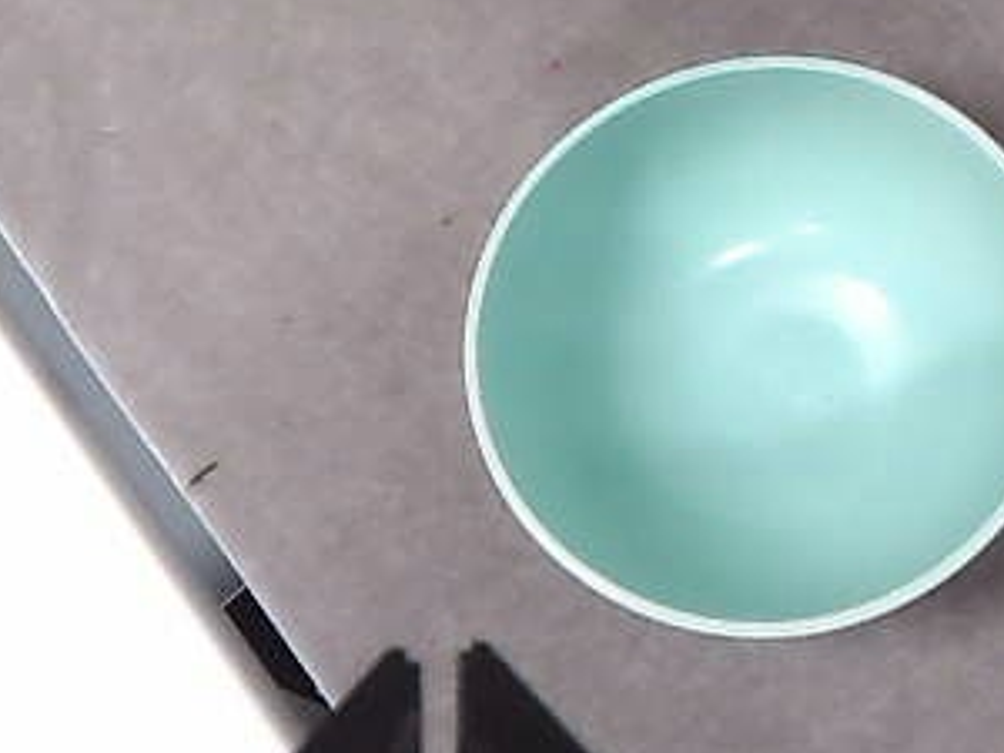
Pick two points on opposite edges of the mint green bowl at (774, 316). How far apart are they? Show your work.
Physical size ≈ 12.1 cm
Edges: (769, 58), (769, 634)
Size in pixels = 634 - 58 = 576 px
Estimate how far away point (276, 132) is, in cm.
41.4
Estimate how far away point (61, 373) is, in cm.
41.5
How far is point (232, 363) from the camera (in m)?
0.40
